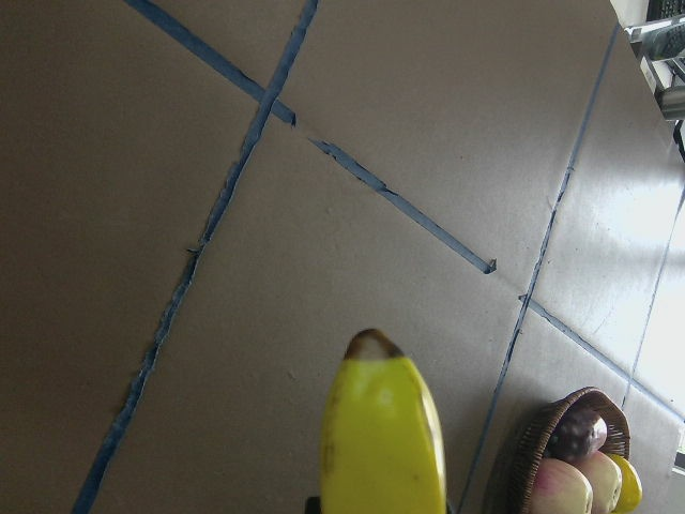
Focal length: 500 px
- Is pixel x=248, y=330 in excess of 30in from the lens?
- no
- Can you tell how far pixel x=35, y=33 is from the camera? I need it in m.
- approx. 0.244m
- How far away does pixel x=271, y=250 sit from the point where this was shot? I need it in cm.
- approx. 34.6cm
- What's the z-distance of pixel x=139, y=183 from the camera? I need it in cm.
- approx. 28.4cm
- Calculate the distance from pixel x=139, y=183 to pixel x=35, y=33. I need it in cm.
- approx. 8.7cm
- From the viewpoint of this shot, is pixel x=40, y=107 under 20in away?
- yes
